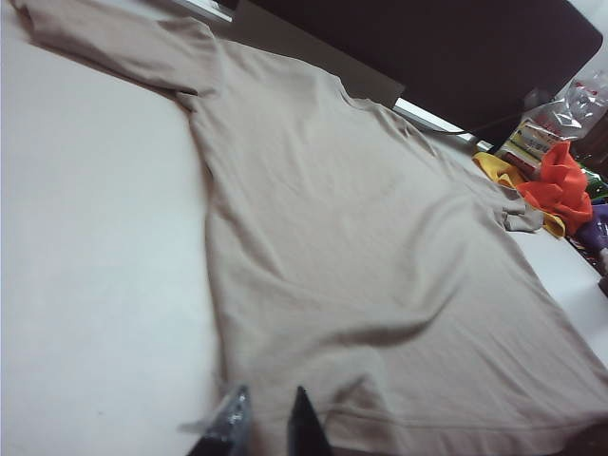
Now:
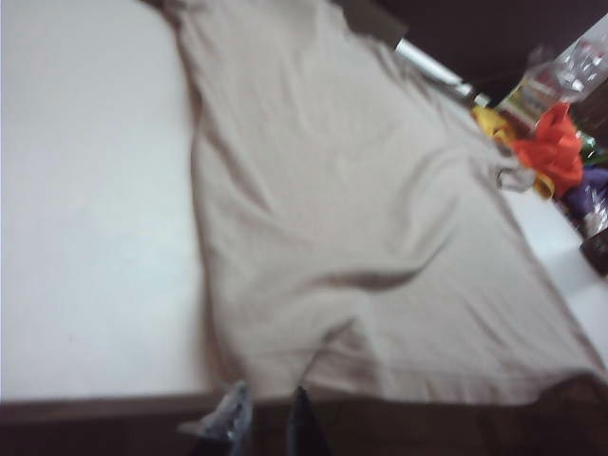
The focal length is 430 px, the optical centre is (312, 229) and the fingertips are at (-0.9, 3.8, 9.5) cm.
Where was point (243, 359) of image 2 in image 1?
[257, 424]
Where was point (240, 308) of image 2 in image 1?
[253, 373]
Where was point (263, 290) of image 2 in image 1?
[275, 353]
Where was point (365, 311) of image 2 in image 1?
[375, 367]
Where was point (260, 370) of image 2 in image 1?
[274, 434]
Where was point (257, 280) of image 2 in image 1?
[269, 345]
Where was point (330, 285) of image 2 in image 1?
[339, 344]
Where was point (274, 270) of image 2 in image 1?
[284, 333]
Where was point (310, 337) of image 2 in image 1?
[321, 398]
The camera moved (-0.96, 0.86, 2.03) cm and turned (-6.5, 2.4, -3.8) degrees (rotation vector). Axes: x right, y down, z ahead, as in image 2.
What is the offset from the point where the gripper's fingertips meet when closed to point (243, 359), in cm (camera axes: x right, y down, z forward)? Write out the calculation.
Match in image 1: (257, 424)
Lens distortion: small
With the camera's turn undone = (257, 424) rotated by (6.5, -2.4, 3.8) degrees = (231, 365)
Shift in x = 231 - 243 = -12 px
Pixels from centre = 231 - 312 = -81 px
Depth = (focal length * move right - pixels from centre * move ahead) / shift = (430 * (-0.96) - (-81) * 2.03) / (-12) = (-412.8 - (-164.43)) / (-12) = -248.37 / (-12) = 20.7 cm
Right of the camera = (x - centre x) * depth / focal length = (243 - 312) * 20.7 / 430 = -3.3 cm
Down from the camera = (y - centre y) * depth / focal length = (359 - 229) * 20.7 / 430 = 6.3 cm
From the fingertips = (right, down, depth) - fingertips = (-3.3, 6.3, 20.7) - (-0.9, 3.8, 9.5) = (-2.4, 2.5, 11.2) cm
Between the fingers? no
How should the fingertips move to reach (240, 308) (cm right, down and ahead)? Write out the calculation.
Match in image 1: (253, 373)
Lens distortion: small
With the camera's turn undone = (253, 373) rotated by (6.5, -2.4, 3.8) degrees = (229, 317)
Shift in x = 229 - 240 = -11 px
Pixels from centre = 229 - 312 = -83 px
Depth = (focal length * move right - pixels from centre * move ahead) / shift = (430 * (-0.96) - (-83) * 2.03) / (-11) = (-412.8 - (-168.49)) / (-11) = -244.31 / (-11) = 22.2 cm
Right of the camera = (x - centre x) * depth / focal length = (240 - 312) * 22.2 / 430 = -3.7 cm
Down from the camera = (y - centre y) * depth / focal length = (308 - 229) * 22.2 / 430 = 4.1 cm
From the fingertips = (right, down, depth) - fingertips = (-3.7, 4.1, 22.2) - (-0.9, 3.8, 9.5) = (-2.8, 0.3, 12.7) cm
Between the fingers? no
